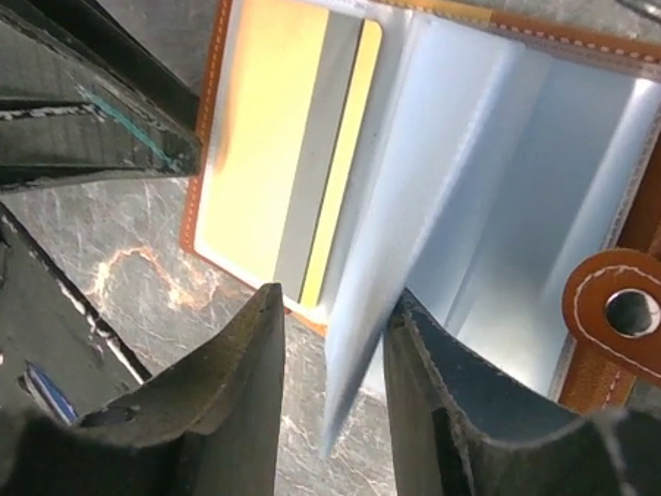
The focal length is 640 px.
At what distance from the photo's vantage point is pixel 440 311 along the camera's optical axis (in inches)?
6.47

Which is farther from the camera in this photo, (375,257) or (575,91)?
(375,257)

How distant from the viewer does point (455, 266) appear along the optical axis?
6.26 inches

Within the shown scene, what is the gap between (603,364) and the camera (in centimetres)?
14.1

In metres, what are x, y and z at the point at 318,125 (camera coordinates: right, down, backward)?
(-0.003, -0.035, -0.181)

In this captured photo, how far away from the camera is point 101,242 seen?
0.294 m

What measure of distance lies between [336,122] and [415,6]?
0.037 meters

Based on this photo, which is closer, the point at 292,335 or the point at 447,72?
the point at 447,72

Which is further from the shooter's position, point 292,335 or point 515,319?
point 292,335

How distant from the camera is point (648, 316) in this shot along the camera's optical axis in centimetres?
12.0

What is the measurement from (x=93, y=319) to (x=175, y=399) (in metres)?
0.246

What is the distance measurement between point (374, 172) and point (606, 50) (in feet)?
0.210

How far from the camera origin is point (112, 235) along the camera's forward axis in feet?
0.939

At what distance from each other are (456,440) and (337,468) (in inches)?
6.08

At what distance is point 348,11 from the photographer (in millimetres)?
170

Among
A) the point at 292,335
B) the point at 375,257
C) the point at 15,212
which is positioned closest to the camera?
the point at 375,257

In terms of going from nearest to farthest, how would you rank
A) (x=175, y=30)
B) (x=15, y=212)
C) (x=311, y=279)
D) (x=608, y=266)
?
(x=608, y=266)
(x=311, y=279)
(x=175, y=30)
(x=15, y=212)

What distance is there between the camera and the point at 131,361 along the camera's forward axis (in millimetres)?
290

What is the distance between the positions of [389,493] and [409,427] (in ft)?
0.366

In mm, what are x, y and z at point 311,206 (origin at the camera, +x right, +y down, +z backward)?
(-6, -12, -187)

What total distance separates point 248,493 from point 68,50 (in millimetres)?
137

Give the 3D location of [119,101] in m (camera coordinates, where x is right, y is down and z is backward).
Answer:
(-0.062, -0.043, -0.185)

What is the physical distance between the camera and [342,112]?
17.5 centimetres
